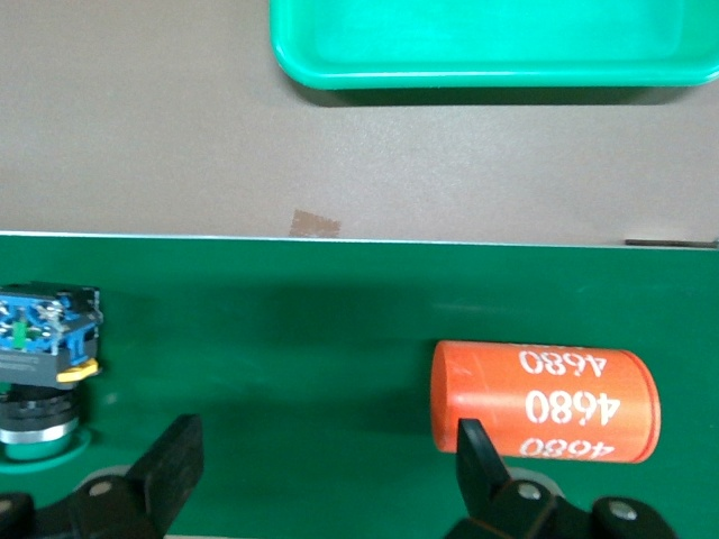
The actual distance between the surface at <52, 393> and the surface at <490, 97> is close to 27.5cm.
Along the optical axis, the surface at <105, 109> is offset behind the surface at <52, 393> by 6.9cm.
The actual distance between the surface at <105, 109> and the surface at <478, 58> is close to 22.7cm.
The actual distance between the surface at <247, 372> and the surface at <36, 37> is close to 24.2cm.
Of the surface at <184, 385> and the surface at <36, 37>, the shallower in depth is the surface at <184, 385>.
